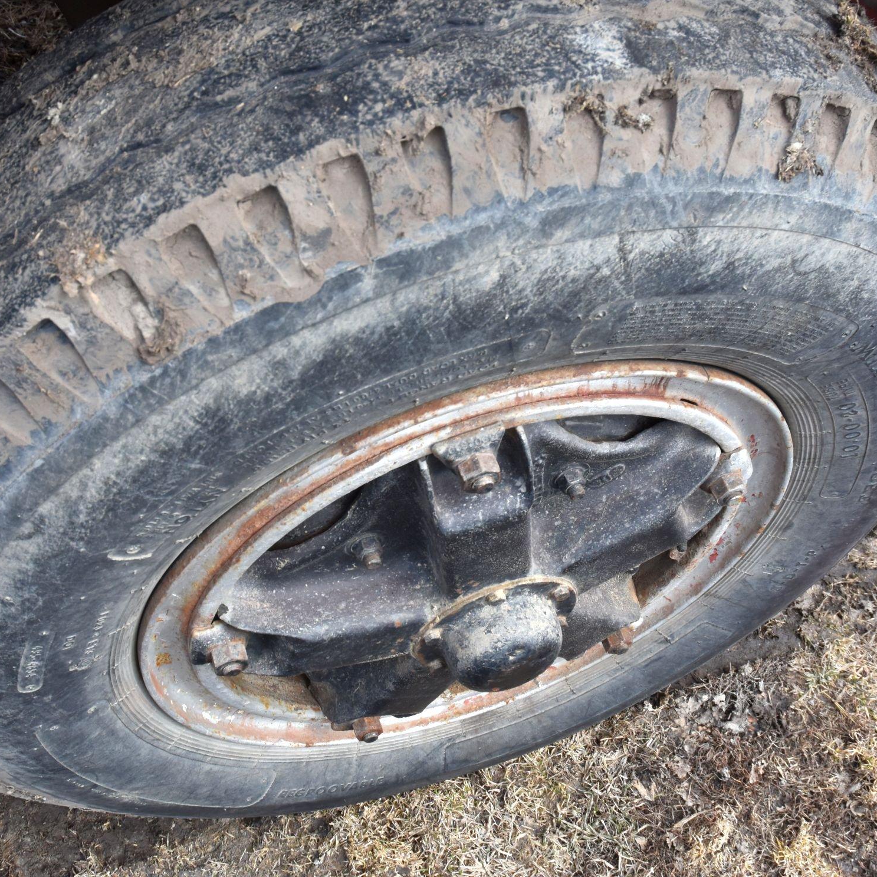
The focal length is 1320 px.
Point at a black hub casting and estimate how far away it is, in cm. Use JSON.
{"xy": [473, 565], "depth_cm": 108.3}
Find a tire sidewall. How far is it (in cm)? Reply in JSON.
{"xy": [378, 364], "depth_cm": 88.6}
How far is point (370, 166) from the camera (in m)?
0.841
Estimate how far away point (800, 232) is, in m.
0.917
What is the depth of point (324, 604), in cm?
109.7
